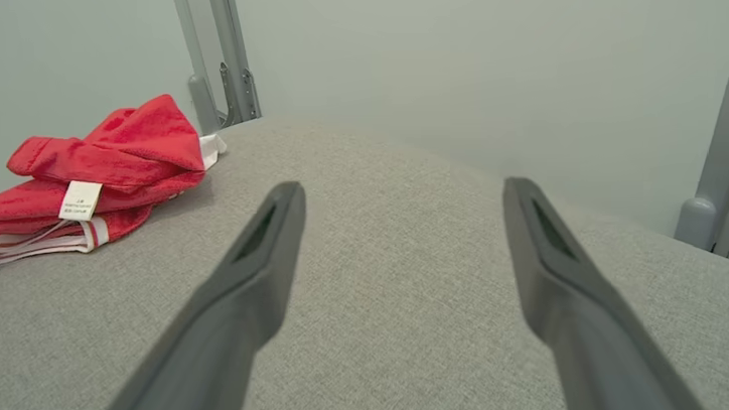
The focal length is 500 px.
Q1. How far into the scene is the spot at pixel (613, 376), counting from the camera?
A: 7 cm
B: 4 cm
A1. A

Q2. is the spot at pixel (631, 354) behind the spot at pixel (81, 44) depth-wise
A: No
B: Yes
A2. A

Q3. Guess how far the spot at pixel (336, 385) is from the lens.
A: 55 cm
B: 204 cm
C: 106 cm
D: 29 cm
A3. D

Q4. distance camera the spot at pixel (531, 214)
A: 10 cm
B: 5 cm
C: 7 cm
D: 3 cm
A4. A

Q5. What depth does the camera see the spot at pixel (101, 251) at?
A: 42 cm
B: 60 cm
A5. A

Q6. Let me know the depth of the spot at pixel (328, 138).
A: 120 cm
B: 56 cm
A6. B

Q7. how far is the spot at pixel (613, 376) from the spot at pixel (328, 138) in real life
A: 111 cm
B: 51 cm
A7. B

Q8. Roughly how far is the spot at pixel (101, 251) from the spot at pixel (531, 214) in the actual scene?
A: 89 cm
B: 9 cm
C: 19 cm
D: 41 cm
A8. D

